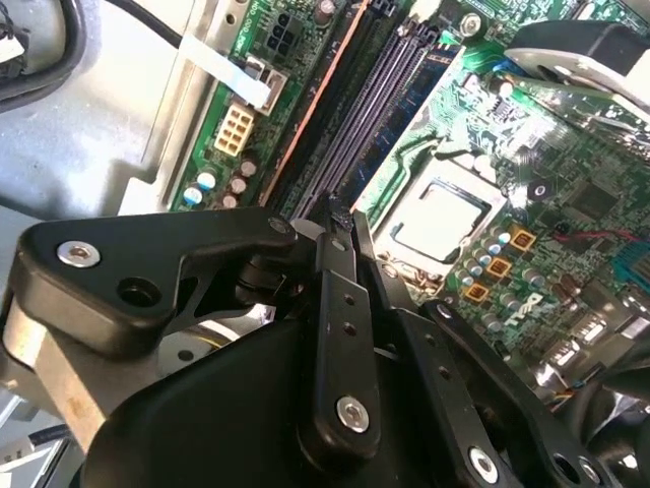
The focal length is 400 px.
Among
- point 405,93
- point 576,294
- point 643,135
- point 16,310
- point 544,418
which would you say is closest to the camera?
point 16,310

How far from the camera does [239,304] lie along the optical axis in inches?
4.14

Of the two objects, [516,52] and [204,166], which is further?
[204,166]

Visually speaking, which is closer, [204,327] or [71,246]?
[71,246]

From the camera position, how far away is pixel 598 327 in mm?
231

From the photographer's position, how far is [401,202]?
0.191m

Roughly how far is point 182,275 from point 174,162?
0.122 metres

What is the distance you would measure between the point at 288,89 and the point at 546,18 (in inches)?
4.19

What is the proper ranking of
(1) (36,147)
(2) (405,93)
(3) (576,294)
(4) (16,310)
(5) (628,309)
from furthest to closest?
(3) (576,294) → (5) (628,309) → (1) (36,147) → (2) (405,93) → (4) (16,310)

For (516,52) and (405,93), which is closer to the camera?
(516,52)

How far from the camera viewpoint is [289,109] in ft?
0.542

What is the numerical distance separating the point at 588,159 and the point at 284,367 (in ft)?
0.610

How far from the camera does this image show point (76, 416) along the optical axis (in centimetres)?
6.2

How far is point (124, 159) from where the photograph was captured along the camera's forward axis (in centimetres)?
19.2

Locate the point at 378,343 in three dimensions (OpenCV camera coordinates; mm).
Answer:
(14, 25, 101)

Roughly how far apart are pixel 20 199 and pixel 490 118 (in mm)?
229

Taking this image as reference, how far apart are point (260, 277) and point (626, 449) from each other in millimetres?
178

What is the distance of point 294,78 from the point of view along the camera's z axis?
0.160m

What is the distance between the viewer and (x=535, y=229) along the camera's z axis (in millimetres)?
207

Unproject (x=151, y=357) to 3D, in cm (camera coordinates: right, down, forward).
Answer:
(-3.0, 2.0, 7.0)

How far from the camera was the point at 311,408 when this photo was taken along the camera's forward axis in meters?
0.062

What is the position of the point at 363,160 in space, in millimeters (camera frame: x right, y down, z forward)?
(17, -37, 178)

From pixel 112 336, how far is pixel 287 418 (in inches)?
1.23
